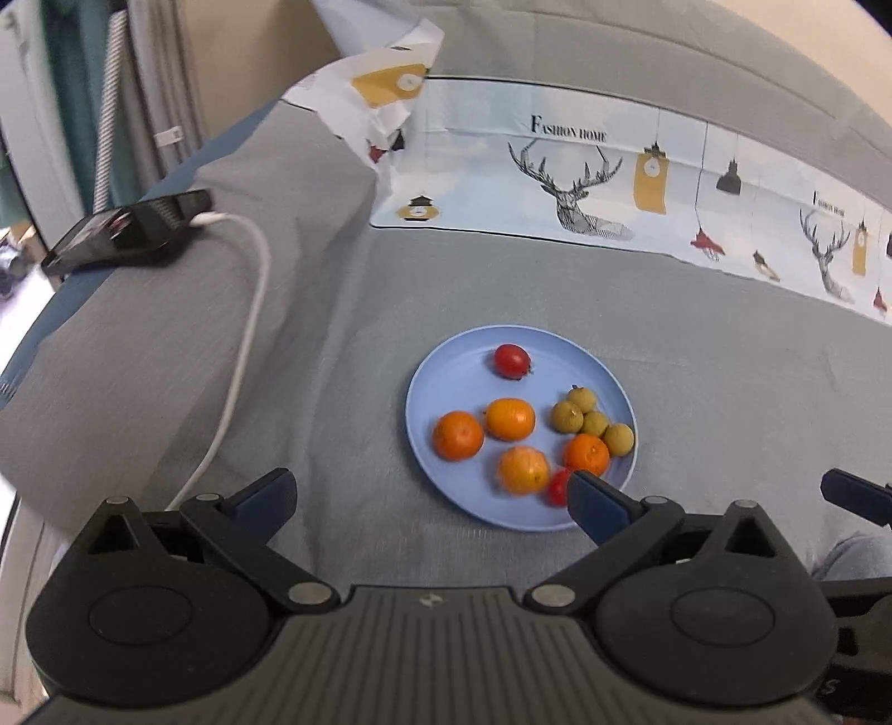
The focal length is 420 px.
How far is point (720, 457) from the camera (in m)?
0.323
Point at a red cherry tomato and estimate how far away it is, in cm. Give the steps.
Location: (512, 363)
Edges: (494, 358), (531, 365)
Apparent span = √((531 − 494)² + (365 − 358)²) = 38 px
True span ≈ 3.3 cm
Distance = focal length × true span ÷ apparent span = 420 × 3.3 ÷ 38 = 36.5 cm
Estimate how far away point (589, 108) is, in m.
0.507
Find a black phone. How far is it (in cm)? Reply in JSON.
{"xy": [144, 232], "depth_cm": 21.2}
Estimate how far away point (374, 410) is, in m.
0.341
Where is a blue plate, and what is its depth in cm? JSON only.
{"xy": [456, 378], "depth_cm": 35.6}
